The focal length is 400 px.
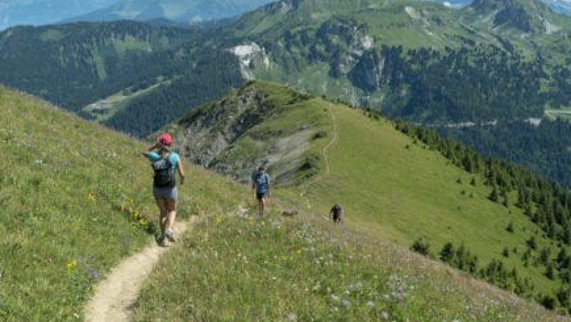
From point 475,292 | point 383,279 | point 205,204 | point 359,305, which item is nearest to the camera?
point 359,305

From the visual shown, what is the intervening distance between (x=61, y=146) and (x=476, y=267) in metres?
47.5

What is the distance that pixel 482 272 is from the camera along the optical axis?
47.0 meters

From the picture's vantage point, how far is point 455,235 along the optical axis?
187 feet

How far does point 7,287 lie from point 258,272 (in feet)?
15.2

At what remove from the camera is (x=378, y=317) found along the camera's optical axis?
25.5ft

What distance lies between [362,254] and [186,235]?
545cm

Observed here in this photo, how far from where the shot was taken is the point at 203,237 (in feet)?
38.8

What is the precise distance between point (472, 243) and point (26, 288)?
2411 inches

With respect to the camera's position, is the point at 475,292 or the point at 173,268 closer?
the point at 173,268

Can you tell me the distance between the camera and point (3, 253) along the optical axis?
7.35m

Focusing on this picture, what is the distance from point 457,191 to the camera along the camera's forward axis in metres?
73.1

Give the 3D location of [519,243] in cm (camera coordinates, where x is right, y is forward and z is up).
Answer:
(3948, 6575, -1407)

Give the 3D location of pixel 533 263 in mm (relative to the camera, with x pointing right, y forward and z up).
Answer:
(39435, 61636, -16364)

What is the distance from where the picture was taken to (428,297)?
9.46 m

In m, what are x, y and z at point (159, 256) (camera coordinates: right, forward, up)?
(-3.24, 10.33, -2.50)

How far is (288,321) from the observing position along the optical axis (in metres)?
6.80

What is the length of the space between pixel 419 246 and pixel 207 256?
129 feet

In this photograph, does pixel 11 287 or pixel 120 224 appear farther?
pixel 120 224

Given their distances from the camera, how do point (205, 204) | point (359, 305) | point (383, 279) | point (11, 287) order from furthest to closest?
1. point (205, 204)
2. point (383, 279)
3. point (359, 305)
4. point (11, 287)

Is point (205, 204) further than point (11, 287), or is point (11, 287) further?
point (205, 204)

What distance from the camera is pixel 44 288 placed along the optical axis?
21.9ft

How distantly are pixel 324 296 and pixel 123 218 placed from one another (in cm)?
691
